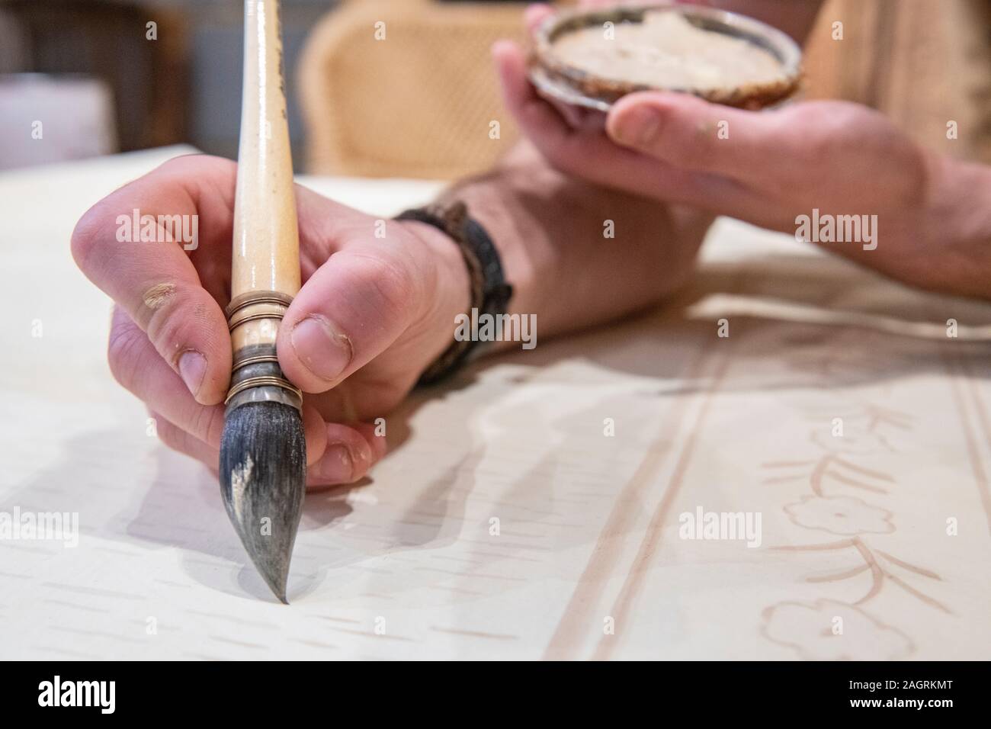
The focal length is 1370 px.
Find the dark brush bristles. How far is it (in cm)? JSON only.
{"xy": [264, 483], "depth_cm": 30.5}
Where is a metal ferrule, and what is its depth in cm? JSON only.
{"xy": [258, 358], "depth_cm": 32.2}
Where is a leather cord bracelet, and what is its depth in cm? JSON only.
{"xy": [479, 279], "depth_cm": 43.3}
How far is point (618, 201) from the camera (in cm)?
51.2
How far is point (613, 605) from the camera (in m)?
0.317
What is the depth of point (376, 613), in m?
0.313
